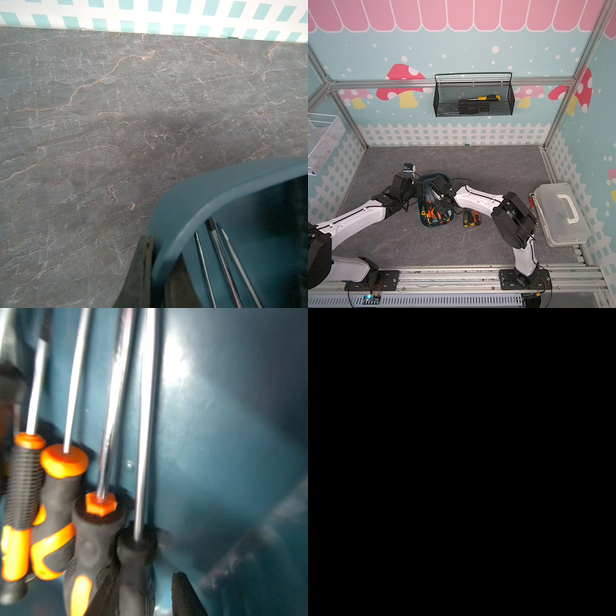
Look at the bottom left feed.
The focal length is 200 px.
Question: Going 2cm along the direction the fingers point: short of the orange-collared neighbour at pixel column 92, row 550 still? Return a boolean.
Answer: False

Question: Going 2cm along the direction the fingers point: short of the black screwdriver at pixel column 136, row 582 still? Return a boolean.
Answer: False

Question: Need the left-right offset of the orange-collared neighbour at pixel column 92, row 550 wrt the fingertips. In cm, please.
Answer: left 2.9

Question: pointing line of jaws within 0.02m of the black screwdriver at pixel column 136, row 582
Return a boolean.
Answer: True

